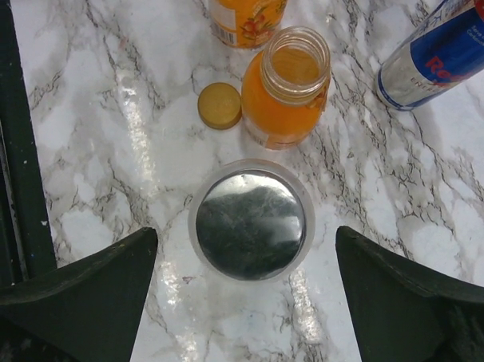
Does the gold cap located at 219,104 miss out on being the more distant of it and the silver-grey round lid from the lens? no
If the camera faces along -z, as in OpenGL, which would have the larger z coordinate, the silver-grey round lid or the orange bottle located at 243,23? the silver-grey round lid
A horizontal line sweeps down the photo from the top edge. Which of the orange bottle located at 243,23 or the gold cap located at 219,104 does it touch first? the orange bottle
Which is safer from a crop that removes the bottom part of the photo, the gold cap located at 219,104 or the silver-grey round lid? the gold cap
